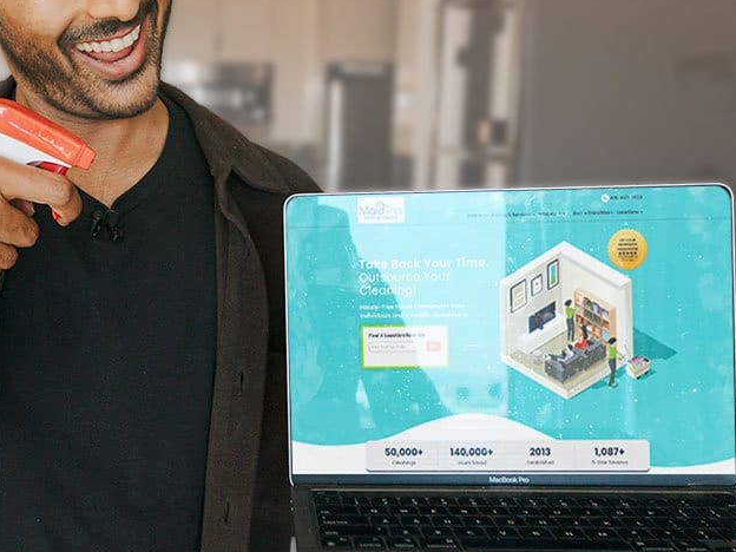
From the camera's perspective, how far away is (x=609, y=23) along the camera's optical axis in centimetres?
199

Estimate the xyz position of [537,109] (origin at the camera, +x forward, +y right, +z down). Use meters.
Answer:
(2.25, 0.41, -0.41)

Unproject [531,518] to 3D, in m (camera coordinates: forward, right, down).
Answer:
(0.79, 0.13, 0.20)

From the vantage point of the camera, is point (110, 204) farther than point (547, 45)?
No

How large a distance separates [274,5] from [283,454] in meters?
1.72

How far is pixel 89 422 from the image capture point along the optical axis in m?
0.78

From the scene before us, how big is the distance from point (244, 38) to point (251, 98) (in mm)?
161

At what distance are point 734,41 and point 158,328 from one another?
1180mm

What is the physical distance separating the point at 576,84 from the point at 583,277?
139 cm

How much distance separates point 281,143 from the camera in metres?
2.44

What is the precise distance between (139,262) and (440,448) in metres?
0.32

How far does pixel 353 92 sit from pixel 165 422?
182 centimetres

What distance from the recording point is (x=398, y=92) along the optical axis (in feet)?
8.30

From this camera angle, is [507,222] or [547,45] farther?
[547,45]

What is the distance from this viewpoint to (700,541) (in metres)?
0.77

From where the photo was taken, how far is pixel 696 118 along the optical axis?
1696 mm

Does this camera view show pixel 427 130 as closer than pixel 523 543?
No

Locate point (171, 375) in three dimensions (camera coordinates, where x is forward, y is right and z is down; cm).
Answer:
(81, -18, 9)

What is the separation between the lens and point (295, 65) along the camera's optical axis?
95.8 inches

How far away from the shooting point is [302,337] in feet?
2.75

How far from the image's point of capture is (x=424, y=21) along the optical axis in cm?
246
